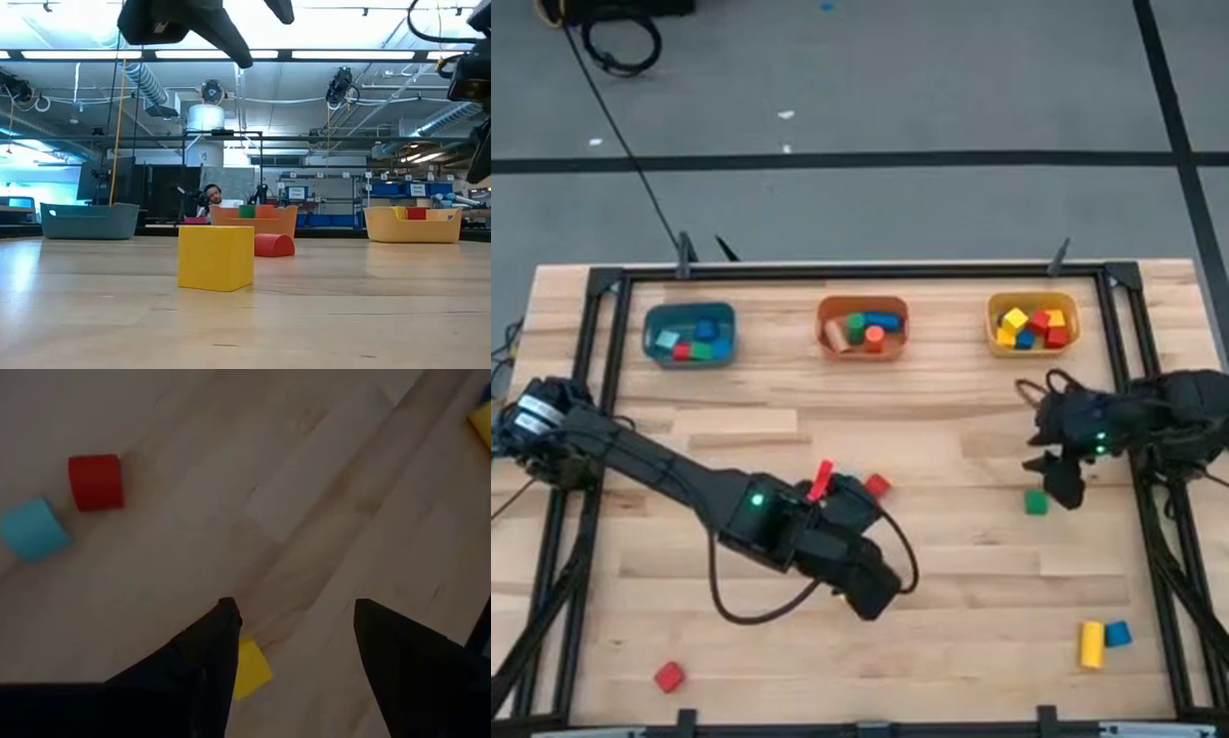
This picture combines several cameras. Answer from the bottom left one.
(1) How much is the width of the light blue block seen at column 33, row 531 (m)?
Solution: 0.033 m.
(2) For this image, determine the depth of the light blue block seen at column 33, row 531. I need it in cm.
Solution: 20.7 cm.
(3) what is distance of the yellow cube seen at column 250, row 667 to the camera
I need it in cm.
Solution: 22.4 cm.
